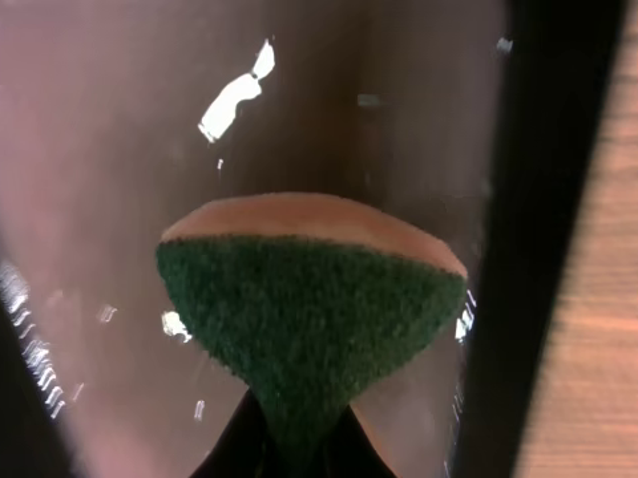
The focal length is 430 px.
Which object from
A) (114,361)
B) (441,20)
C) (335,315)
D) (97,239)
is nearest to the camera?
(335,315)

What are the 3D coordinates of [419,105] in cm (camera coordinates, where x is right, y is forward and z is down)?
(2.9, 12.7, -3.9)

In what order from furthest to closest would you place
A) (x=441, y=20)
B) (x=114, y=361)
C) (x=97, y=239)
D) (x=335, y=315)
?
(x=114, y=361) → (x=97, y=239) → (x=441, y=20) → (x=335, y=315)

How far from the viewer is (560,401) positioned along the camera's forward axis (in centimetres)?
18.3

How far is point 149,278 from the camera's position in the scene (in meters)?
0.152

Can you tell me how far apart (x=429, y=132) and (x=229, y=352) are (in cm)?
9.3

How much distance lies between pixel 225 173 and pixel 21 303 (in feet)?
0.319

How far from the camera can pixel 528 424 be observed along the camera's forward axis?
0.188 metres

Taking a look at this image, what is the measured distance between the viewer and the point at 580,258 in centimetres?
15.3

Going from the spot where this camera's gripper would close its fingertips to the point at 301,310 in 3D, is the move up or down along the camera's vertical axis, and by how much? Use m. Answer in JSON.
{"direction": "up", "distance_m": 0.024}

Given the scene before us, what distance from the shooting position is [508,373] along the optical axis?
0.174 meters

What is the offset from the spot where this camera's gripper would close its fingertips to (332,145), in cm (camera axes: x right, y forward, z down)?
(1.0, 3.8, -6.3)

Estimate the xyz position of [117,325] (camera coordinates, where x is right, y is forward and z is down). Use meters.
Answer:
(-0.078, 0.162, 0.034)

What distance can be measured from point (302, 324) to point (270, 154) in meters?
0.079

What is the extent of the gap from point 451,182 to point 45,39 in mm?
127

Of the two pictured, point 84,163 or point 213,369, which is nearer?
point 84,163

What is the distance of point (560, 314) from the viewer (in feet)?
0.537

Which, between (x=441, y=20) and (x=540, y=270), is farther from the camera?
(x=540, y=270)

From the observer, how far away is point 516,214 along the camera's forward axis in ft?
0.472

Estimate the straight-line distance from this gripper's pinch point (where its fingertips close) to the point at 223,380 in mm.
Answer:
90

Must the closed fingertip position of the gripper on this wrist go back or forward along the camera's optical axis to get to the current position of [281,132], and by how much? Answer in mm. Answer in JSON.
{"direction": "forward", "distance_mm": 35}

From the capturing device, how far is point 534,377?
0.177 meters

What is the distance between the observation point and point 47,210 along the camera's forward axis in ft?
0.459

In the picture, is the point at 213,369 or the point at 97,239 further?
the point at 213,369

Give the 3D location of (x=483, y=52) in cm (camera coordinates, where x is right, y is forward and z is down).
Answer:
(4.5, 12.1, -5.2)

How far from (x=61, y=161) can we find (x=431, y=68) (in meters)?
0.117

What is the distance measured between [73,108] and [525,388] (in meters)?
0.194
